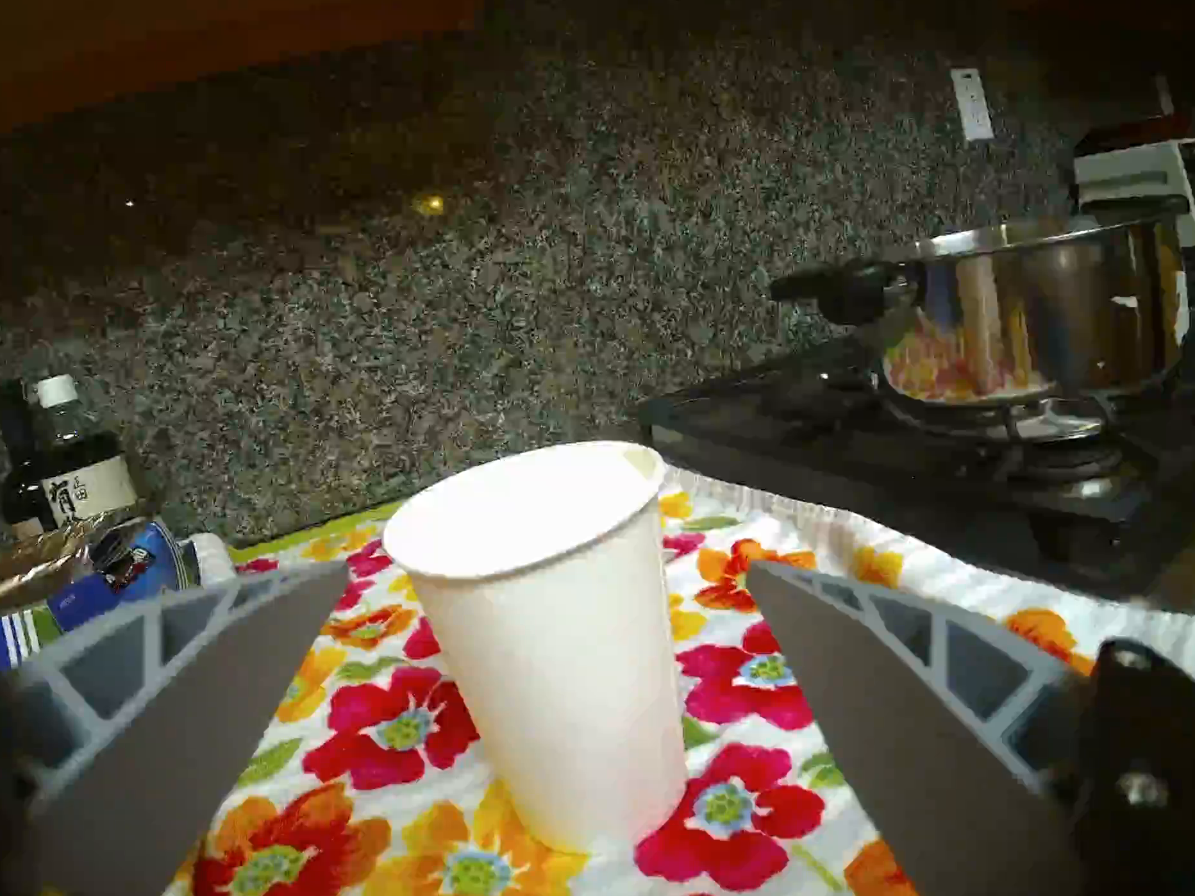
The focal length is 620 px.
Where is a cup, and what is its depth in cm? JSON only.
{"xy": [565, 688], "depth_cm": 15.4}
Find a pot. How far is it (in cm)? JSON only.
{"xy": [1033, 308], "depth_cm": 27.5}
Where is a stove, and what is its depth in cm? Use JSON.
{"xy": [1095, 511], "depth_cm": 22.1}
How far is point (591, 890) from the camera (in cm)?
16.0
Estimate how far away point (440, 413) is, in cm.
65.6
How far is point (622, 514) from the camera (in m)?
0.15
